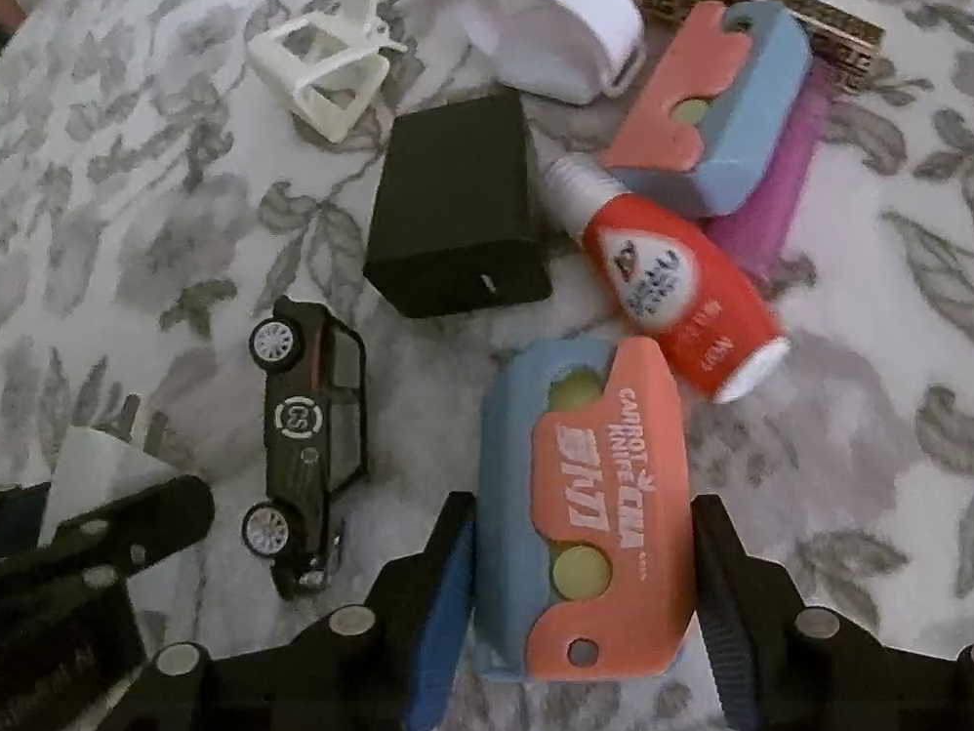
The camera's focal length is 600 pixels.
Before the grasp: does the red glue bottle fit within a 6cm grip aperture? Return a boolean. true
